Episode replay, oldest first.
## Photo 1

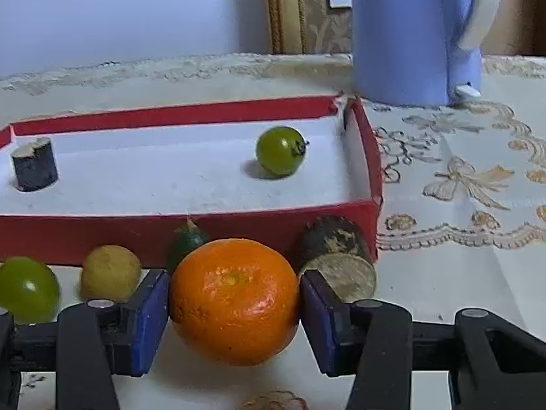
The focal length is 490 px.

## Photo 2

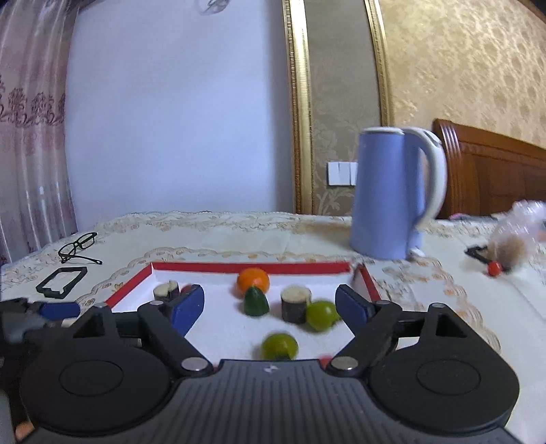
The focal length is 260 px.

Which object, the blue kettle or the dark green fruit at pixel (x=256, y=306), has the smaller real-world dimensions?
dark green fruit

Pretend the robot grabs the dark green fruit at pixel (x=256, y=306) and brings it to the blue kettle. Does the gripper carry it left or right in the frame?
right

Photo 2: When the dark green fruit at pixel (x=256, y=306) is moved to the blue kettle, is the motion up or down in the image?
up

